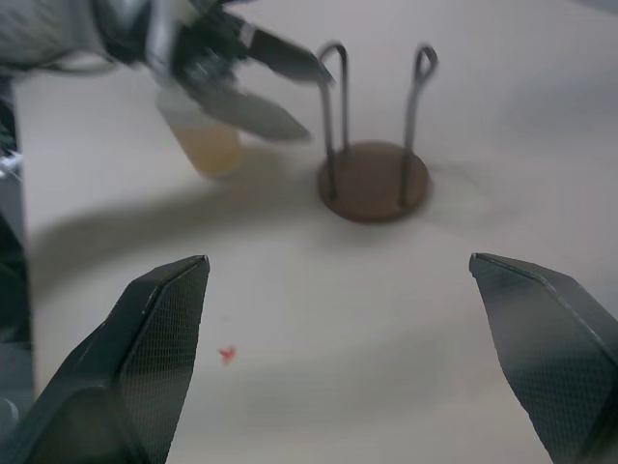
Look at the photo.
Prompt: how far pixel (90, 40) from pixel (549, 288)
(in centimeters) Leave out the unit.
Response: 28.5

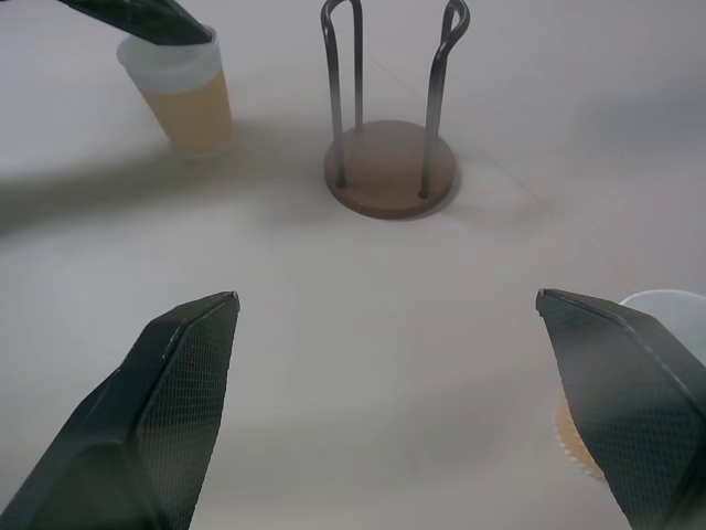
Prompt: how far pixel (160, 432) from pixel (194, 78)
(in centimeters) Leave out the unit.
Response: 30.1

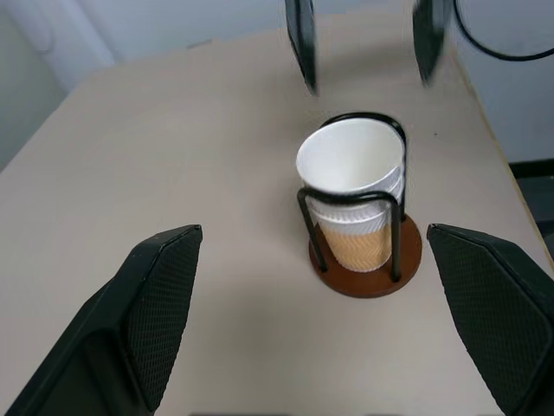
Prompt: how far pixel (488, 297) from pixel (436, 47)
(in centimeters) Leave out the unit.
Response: 17.1

